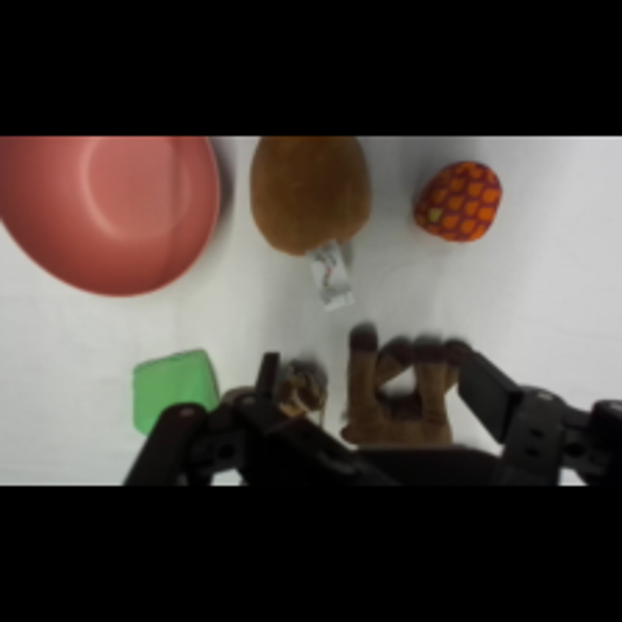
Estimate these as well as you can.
Euclidean the spot at x=309, y=370–the green block seen at x=173, y=390 ... 14.3 cm
the brown plush toy seen at x=398, y=431 to the pink bowl seen at x=112, y=209 dist ... 35.1 cm
camera range to the red ball seen at x=459, y=201 ... 26.5 cm
estimated depth of the pink bowl seen at x=112, y=209 ... 31.2 cm
depth of the spot at x=309, y=370 ... 37.0 cm
the brown plush toy seen at x=398, y=431 camera range ... 34.2 cm
depth order the spot at x=473, y=234 vs the green block seen at x=173, y=390 - farther ... the green block seen at x=173, y=390
the spot at x=545, y=154 to the red ball seen at x=459, y=201 straight line ... 11.1 cm
